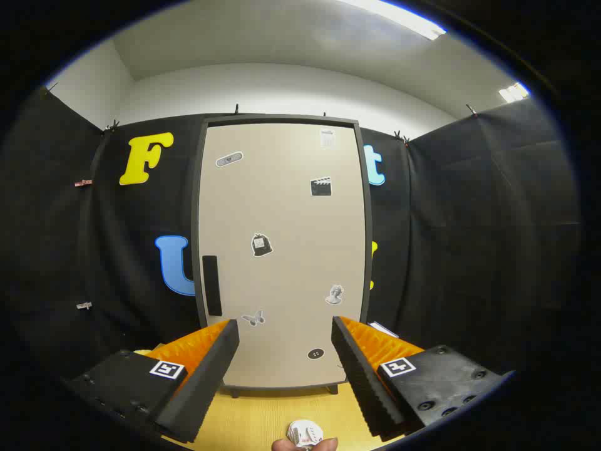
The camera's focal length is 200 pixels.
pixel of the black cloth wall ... column 443, row 238
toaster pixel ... Can't see any toaster.
